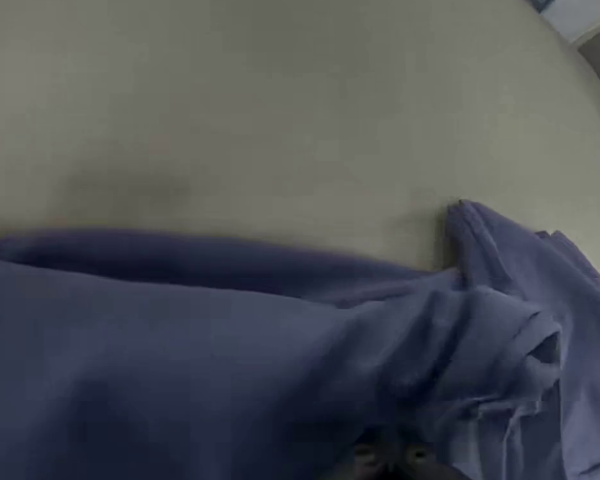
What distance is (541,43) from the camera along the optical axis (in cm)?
54.0

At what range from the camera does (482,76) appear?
29.0 centimetres

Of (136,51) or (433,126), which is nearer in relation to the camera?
(136,51)

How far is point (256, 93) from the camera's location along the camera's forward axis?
0.157 metres

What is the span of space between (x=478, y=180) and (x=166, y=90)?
18.8cm

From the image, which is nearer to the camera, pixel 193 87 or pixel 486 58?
pixel 193 87

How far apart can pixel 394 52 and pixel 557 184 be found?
0.206 meters

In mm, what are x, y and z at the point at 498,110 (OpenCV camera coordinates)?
(167, -120, 277)

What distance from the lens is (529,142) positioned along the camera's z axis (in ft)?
0.941

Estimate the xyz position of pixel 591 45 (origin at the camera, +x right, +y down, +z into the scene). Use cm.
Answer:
(91.8, -71.2, 84.9)

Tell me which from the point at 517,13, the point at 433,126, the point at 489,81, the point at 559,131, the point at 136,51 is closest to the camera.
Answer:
the point at 136,51

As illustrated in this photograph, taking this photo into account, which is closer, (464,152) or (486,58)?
(464,152)

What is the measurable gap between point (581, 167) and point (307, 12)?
37.8 cm

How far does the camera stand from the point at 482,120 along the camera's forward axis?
25.3 cm

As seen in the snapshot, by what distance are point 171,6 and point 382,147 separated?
5.24 inches

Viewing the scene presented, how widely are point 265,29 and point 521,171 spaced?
0.720 feet

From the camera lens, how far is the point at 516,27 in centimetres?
48.0

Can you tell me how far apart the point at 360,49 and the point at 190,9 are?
10.6 centimetres

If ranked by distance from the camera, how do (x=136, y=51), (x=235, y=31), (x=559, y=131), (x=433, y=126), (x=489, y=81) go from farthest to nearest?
(x=559, y=131) > (x=489, y=81) > (x=433, y=126) > (x=235, y=31) > (x=136, y=51)

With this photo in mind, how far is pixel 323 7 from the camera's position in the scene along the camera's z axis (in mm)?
213

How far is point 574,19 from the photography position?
87.3 cm

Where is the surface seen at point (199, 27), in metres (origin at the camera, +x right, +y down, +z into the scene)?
(-0.054, -0.104, 0.160)

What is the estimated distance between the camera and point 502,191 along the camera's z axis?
0.226m
